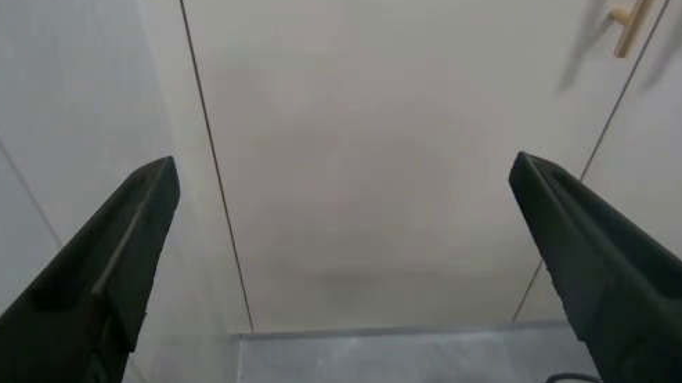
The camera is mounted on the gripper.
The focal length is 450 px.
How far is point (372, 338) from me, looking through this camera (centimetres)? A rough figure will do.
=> Maybe 75 cm.
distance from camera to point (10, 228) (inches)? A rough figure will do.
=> Somewhere near 7 in.
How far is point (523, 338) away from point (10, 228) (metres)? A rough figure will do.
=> They're about 0.78 m apart.
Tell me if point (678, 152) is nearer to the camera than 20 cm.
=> No
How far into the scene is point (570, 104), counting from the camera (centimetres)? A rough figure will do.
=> The depth is 42 cm.
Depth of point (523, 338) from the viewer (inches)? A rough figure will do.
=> 30 in, roughly.
